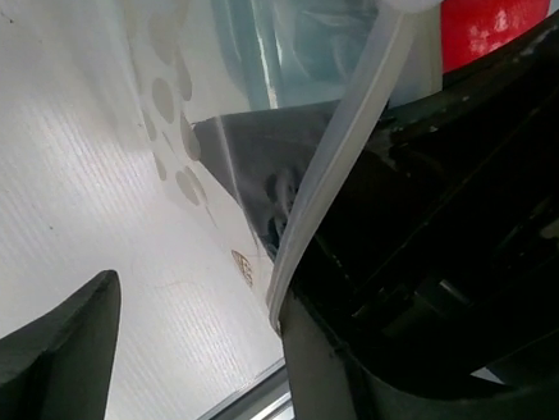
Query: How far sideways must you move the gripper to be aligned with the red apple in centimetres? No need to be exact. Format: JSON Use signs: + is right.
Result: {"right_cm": 16}
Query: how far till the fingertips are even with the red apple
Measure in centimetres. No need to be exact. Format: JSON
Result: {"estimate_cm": 18}
